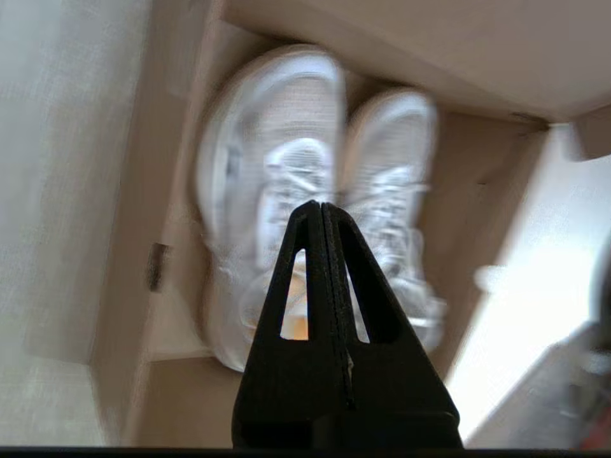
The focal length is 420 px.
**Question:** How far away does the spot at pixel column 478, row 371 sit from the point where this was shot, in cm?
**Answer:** 76.7 cm.

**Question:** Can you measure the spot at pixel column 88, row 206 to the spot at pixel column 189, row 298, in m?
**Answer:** 0.113 m.

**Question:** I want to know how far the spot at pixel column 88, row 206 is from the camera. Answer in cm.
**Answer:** 31.0 cm.

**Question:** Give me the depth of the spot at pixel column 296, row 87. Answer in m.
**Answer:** 0.274 m.

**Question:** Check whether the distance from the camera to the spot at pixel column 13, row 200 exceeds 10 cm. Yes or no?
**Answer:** Yes.

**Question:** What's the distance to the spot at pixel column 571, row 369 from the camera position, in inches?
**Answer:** 39.7 in.

